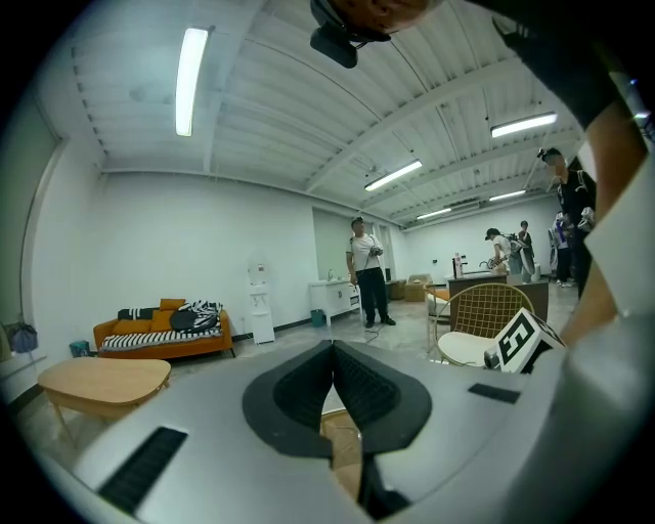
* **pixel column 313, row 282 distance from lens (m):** 3.01
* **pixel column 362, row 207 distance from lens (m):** 4.32
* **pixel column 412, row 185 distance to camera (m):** 3.21
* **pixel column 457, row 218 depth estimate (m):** 4.59
